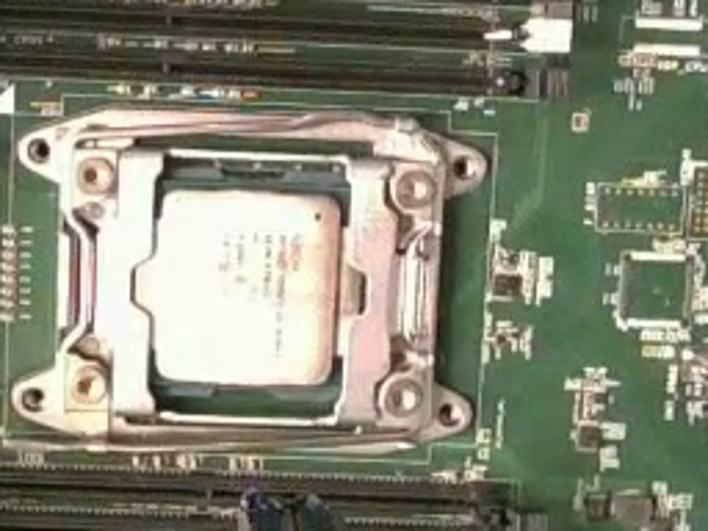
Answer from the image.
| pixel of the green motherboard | 656,330 |
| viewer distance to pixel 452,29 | 243 millimetres |
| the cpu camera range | 241 millimetres |
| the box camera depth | not in this picture |
